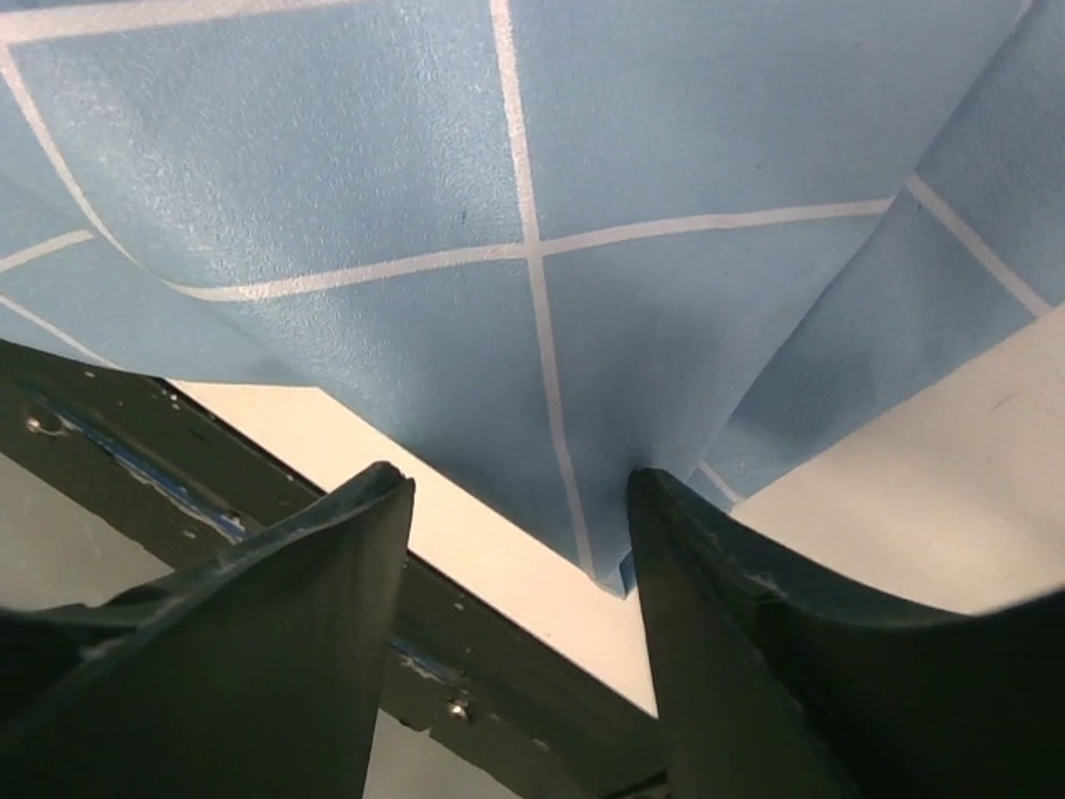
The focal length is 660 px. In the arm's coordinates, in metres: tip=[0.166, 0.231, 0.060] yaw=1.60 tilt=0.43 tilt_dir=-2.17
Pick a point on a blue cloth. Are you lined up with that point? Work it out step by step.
Blue cloth: pixel (578, 242)
Going straight down, the gripper lands at: (517, 475)
Offset right in the image: about 0.009 m
Offset up in the image: about 0.054 m
Image right, in the arm's axes = (cos(yaw), sin(yaw)) = (cos(1.60), sin(1.60)) = (-0.029, 1.000)
Image up, in the arm's axes = (-sin(yaw), cos(yaw)) = (-1.000, -0.029)
Move = offset right * image right + offset up * image up = 0.009 * (-0.029, 1.000) + 0.054 * (-1.000, -0.029) = (-0.054, 0.007) m
New position = tip + move = (0.166, 0.231) + (-0.054, 0.007) = (0.112, 0.238) m
Length of the move = sqrt((-0.054)^2 + 0.007^2) = 0.054 m
Lined up (within 0.02 m)? 0.054 >= 0.02, so no
